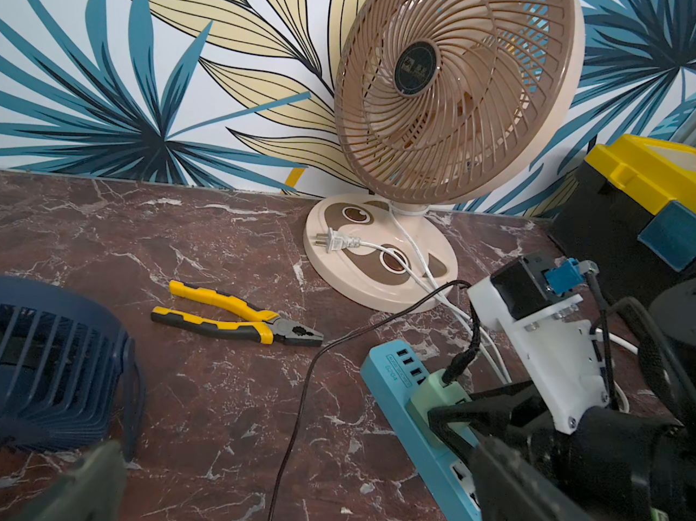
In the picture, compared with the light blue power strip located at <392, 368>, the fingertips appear lower.
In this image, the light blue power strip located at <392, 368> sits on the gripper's right.
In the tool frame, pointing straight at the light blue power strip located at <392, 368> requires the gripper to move down.
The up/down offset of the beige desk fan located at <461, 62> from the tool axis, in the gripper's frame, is 8.0 cm up.
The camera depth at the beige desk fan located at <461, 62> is 33.4 cm.
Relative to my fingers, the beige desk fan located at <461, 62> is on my right.
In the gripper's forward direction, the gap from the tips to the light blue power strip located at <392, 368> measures 20.1 cm.
